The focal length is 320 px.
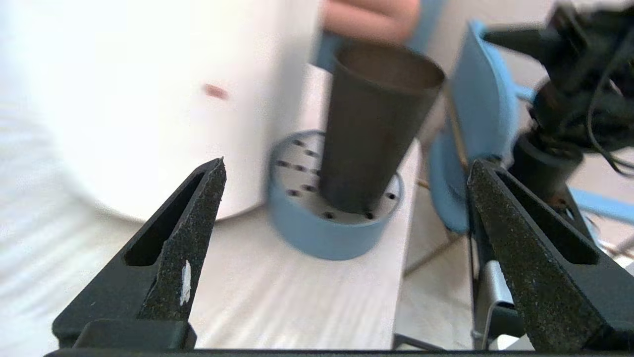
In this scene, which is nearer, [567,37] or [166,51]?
[166,51]

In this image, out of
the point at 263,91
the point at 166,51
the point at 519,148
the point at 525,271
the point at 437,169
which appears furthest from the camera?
the point at 437,169

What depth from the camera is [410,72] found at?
0.243 meters

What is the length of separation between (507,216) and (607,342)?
0.040 m

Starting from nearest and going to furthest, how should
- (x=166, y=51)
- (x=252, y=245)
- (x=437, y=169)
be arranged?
(x=166, y=51) < (x=252, y=245) < (x=437, y=169)

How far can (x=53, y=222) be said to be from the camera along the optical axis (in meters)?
0.280

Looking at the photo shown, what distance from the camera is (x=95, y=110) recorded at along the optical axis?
0.210 meters

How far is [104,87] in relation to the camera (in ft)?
0.642

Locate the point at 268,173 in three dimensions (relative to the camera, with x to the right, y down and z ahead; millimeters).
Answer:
(-45, -6, 293)

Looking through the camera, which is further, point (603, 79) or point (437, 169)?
point (437, 169)

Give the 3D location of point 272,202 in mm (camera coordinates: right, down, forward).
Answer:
(-42, 21, 301)

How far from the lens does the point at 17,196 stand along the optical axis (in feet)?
0.959

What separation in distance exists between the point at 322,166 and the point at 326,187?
18mm

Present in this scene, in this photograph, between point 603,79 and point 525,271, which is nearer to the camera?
point 525,271

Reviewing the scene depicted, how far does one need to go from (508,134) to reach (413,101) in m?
0.541

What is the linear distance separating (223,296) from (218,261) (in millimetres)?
32

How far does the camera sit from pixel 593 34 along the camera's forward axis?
1.022 feet

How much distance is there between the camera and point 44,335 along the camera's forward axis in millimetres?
220

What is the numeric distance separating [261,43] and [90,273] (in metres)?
0.222

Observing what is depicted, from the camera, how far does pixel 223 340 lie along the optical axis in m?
0.237

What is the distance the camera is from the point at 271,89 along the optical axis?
0.229 meters

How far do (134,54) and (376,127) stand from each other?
5.83 inches

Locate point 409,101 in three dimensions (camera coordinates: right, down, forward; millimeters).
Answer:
(55, -47, 194)
